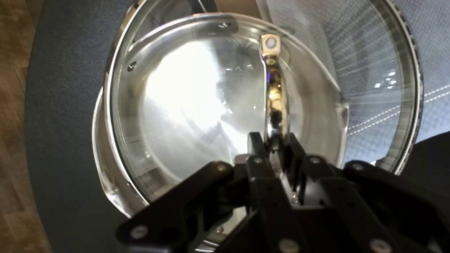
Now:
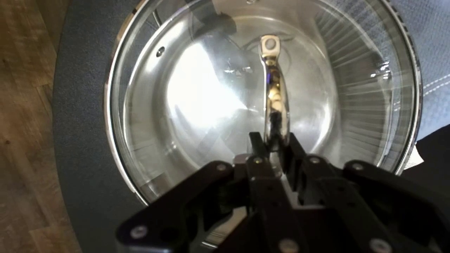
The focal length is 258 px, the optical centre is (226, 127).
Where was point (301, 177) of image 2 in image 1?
on the gripper
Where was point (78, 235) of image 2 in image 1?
[47, 232]
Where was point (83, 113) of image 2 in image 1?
[56, 114]
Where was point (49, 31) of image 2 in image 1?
[30, 12]
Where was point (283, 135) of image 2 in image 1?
moved
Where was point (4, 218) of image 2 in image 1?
out of view
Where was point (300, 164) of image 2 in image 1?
on the gripper
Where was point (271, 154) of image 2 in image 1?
moved
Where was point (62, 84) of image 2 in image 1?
[35, 84]
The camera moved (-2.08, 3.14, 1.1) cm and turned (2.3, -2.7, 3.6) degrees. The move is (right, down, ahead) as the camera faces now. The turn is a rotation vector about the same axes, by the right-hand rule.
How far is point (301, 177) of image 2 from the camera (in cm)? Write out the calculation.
Same point in image 1: it moves with the camera, so can't triangulate
Estimated depth ≈ 12.7 cm
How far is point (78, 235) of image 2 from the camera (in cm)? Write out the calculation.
Same point in image 1: (47, 232)
Lens distortion: small
Corrected for the turn = (47, 232) rotated by (-2.3, 2.7, -3.6) degrees = (69, 251)
Disparity in y = 251 - 235 = 16 px
Pixels from centre = 251 - 127 = 124 px
Depth = (focal length × move down - pixels from centre × move ahead) / disparity = (258 × 3.14 - 124 × 1.1) / 16 = (810.12 - 136.4) / 16 = 673.72 / 16 = 42.1 cm
